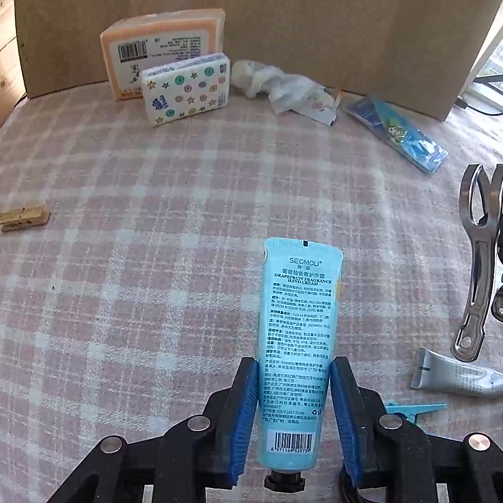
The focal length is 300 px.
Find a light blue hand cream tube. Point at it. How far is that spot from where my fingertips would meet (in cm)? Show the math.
Where the fingertips would meet: at (295, 363), depth ≈ 13.1 cm
Light blue hand cream tube: at (300, 328), depth ≈ 11.2 cm
Forward = object depth - fingertip depth = 11.2 - 13.1 = -1.9 cm
Right of the fingertips ≈ 0.2 cm
Down from the fingertips ≈ -1.9 cm
Total distance = sqrt(forward^2 + right^2 + down^2) = sqrt((-1.9)^2 + 0.2^2 + (-1.9)^2) = 2.7 cm
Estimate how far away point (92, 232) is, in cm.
17.1
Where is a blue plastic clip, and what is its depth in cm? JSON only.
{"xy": [416, 408], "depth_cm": 16.2}
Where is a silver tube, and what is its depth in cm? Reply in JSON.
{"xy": [465, 379], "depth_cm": 18.0}
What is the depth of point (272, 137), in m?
0.23
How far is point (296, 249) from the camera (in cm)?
12.1
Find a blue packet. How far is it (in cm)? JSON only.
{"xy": [399, 134], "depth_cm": 25.4}
